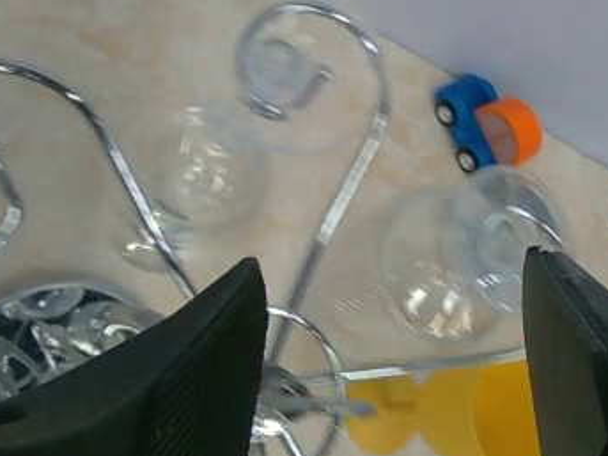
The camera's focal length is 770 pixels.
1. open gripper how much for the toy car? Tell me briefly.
I'd estimate 7 centimeters.
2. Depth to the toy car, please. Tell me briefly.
69 centimeters.
